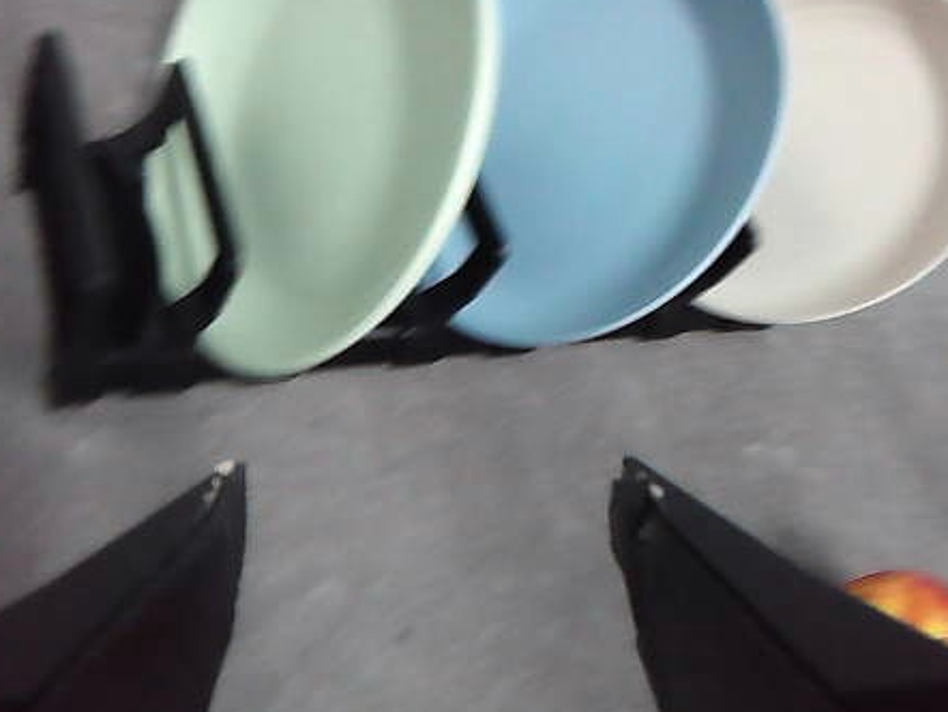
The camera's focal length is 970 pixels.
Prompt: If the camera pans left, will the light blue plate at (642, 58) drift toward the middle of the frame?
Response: no

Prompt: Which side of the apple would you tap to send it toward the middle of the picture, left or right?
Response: right

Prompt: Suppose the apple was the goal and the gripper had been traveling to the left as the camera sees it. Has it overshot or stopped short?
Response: overshot

